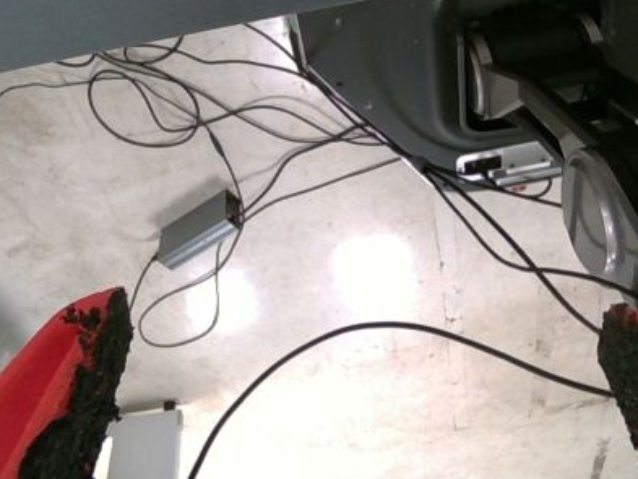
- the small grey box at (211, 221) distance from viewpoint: 150.5 centimeters
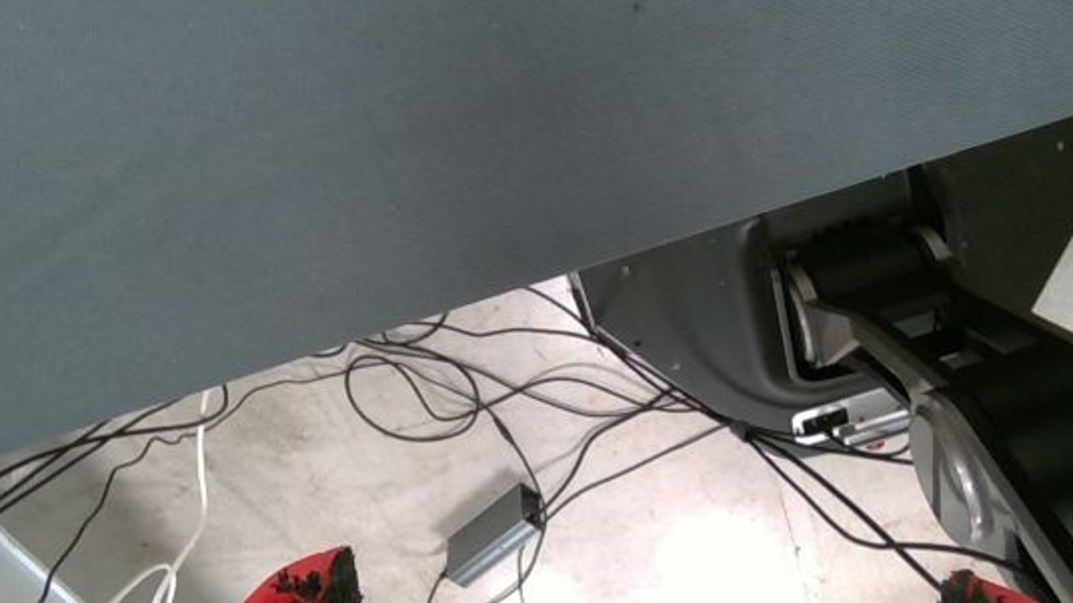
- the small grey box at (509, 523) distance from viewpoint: 152.6 centimeters
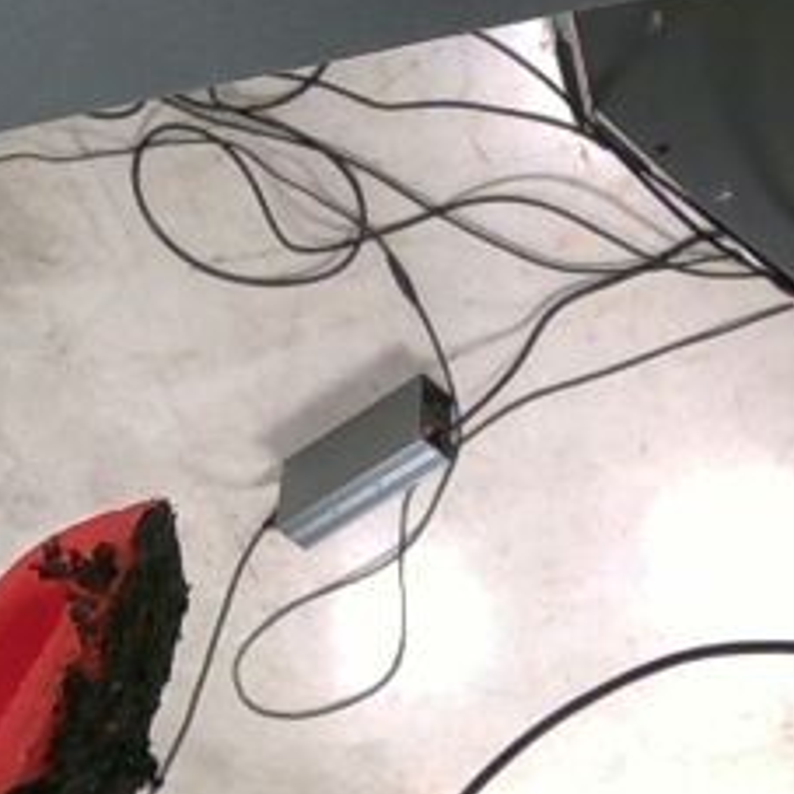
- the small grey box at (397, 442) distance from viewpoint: 151.4 centimeters
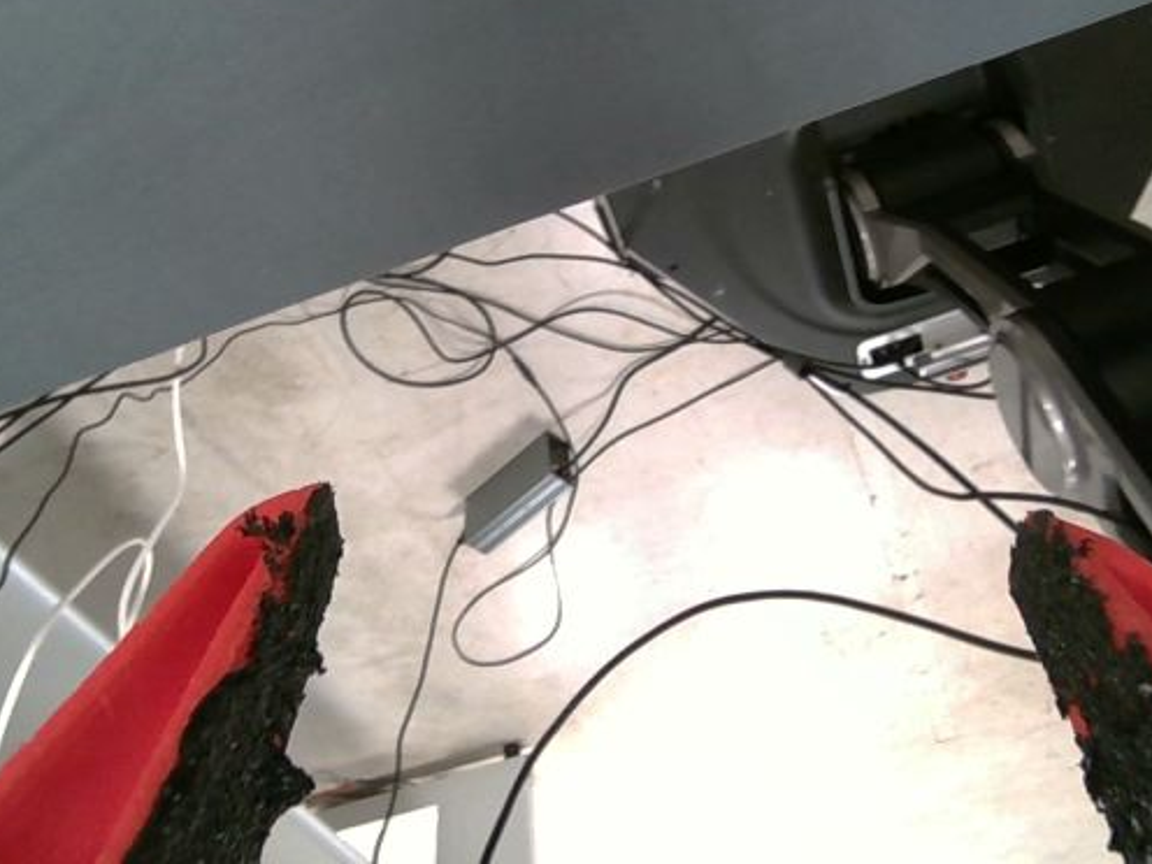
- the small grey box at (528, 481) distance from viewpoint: 153.7 centimeters
